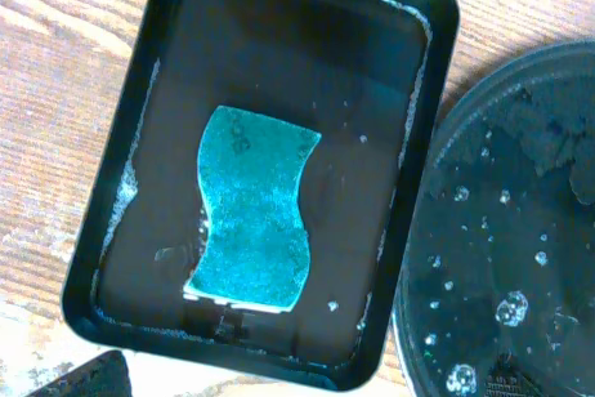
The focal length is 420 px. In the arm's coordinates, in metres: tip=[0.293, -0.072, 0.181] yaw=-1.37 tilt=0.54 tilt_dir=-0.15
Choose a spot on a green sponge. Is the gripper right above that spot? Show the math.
Green sponge: pixel (250, 273)
Spot straight below the gripper: (252, 291)
Offset right in the image ≈ -0.002 m
Offset up in the image ≈ 0.012 m
Image right, in the arm's axes = (cos(yaw), sin(yaw)) = (cos(-1.37), sin(-1.37)) = (0.199, -0.980)
Image up, in the arm's axes = (-sin(yaw), cos(yaw)) = (0.980, 0.199)
Move = offset right * image right + offset up * image up = -0.002 * (0.199, -0.980) + 0.012 * (0.980, 0.199) = (0.011, 0.004) m
New position = tip + move = (0.293, -0.072) + (0.011, 0.004) = (0.304, -0.068) m
Distance to move = sqrt(0.011^2 + 0.004^2) = 0.012 m
Lined up (within 0.02 m)? 0.012 < 0.02, so yes
